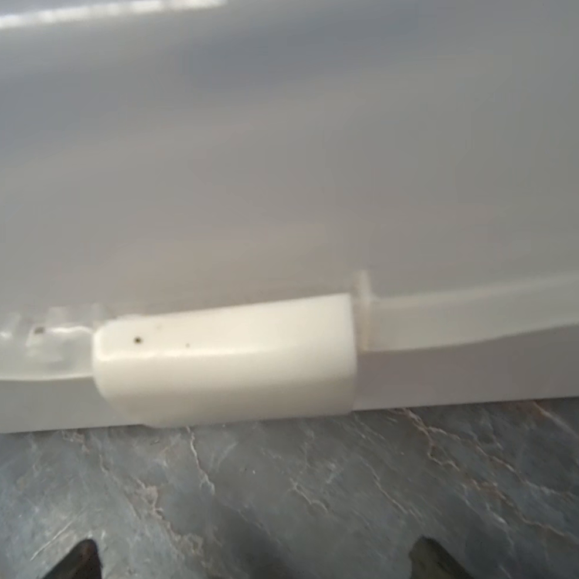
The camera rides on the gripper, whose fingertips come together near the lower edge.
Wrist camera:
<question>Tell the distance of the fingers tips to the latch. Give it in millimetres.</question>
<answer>55 millimetres</answer>
